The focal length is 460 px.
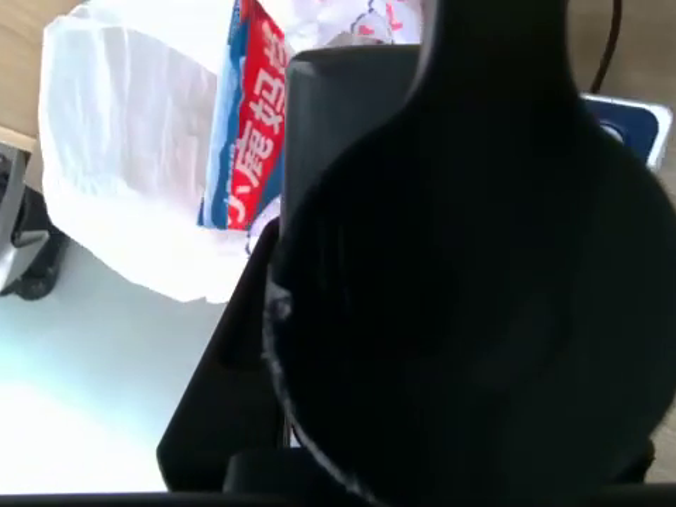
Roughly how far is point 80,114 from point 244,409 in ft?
1.190

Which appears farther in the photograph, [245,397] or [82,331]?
[82,331]

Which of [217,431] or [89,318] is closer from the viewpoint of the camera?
[217,431]

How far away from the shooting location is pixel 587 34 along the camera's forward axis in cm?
31.0

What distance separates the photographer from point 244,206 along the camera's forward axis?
0.856 ft

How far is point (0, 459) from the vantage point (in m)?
1.718

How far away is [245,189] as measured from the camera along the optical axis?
0.259 m

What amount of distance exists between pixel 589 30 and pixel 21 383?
2.090 m

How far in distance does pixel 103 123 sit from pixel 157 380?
1211 mm

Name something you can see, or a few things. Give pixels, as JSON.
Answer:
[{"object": "dark container", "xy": [471, 268]}]

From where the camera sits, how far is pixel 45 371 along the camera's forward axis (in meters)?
1.682

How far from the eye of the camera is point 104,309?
1584 mm

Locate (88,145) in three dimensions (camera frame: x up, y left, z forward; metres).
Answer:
(0.086, 0.199, 0.362)

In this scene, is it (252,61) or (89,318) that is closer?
(252,61)

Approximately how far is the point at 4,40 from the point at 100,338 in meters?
1.210

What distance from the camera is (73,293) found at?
5.513 ft

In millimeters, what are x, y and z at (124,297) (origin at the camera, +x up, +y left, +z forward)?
(-149, 719, 1544)

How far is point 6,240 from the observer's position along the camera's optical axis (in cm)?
153.1
